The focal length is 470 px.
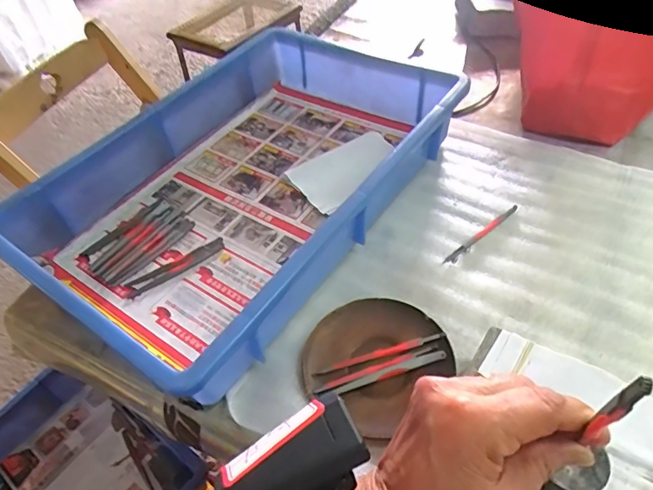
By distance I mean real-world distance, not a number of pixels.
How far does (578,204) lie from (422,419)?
0.350 metres

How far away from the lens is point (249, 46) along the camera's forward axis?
0.599m

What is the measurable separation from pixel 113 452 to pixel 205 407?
1.199ft

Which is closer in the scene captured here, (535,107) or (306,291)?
(306,291)

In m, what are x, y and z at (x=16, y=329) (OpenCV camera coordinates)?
(-0.294, 0.081, 0.443)

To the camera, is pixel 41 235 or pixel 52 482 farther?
pixel 52 482

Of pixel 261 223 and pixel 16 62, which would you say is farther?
pixel 16 62

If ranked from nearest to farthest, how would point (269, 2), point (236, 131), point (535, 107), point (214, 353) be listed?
1. point (214, 353)
2. point (535, 107)
3. point (236, 131)
4. point (269, 2)

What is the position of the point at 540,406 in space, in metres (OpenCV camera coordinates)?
(0.094, 0.071, 0.211)

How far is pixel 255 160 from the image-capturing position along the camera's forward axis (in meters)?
0.558

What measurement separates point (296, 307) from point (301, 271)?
0.054m

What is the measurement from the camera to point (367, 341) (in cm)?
39.3

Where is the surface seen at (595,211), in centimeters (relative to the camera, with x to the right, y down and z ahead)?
(26.1, -3.2, 46.6)

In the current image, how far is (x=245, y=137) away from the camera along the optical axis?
0.595 meters

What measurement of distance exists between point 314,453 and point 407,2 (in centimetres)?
85.2

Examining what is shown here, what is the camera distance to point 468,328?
39.9cm

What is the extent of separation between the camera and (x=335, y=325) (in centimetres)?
39.4

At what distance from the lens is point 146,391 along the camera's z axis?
0.396 m

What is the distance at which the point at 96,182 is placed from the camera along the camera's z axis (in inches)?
19.18

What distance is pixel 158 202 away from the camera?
0.522 meters

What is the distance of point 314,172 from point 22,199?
28.5 cm

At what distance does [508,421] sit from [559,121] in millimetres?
437

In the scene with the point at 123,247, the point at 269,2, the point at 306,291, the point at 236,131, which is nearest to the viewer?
the point at 306,291
